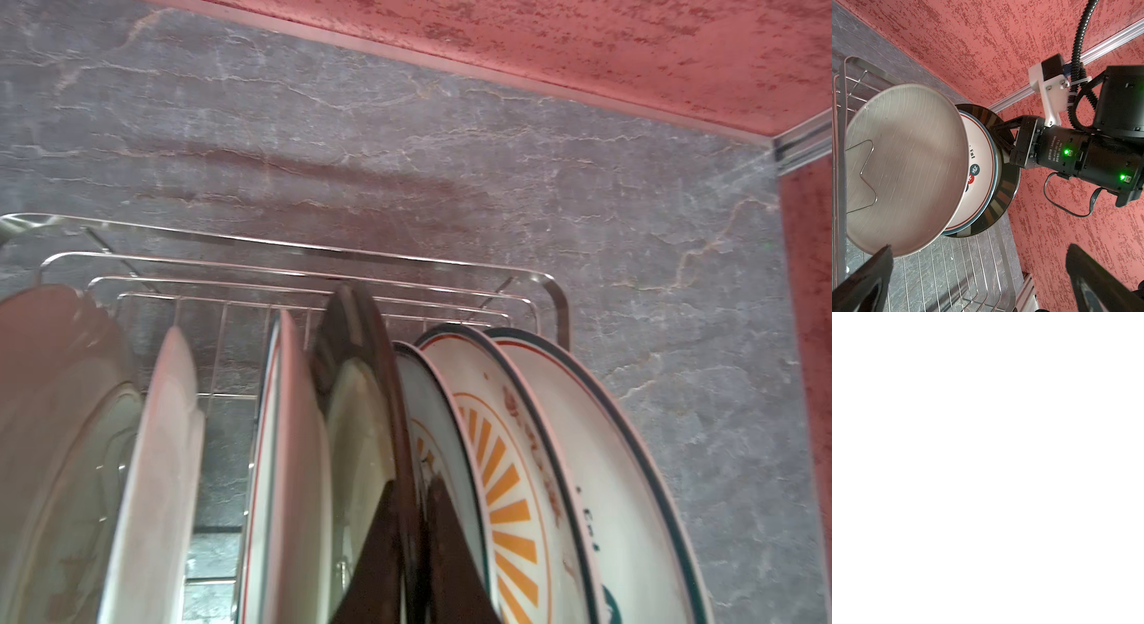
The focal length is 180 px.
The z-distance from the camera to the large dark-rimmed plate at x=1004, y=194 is 11 inches.
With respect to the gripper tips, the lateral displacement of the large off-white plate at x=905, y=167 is 4 inches to the left.
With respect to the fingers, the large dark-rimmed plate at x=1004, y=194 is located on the right.
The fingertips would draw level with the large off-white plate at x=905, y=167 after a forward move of 5 inches.
